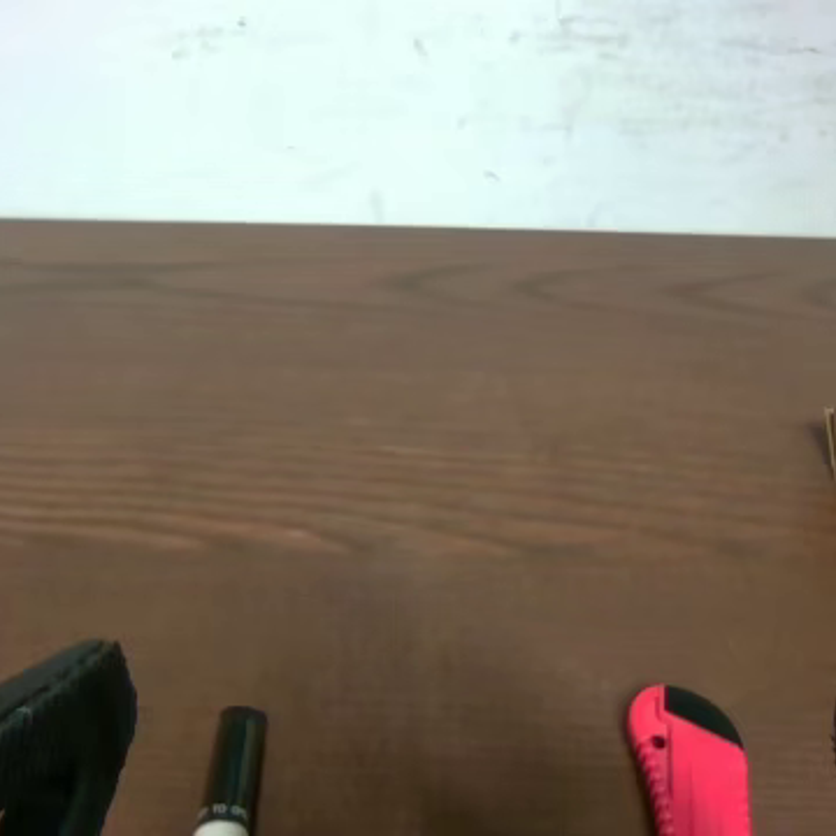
the 3d offset from hand to the red cutter in hand frame Answer: 6.8 cm right, 12.7 cm down, 10.4 cm forward
How deep is the marker relative to the fingertips, in the gripper's pointing direction? Answer: Approximately 8.7 cm
Relative to my fingertips, how far to the side is the marker? Answer: 7.4 cm left
Say whether I should move up or down, in my camera's view, to point at the marker. Answer: Down
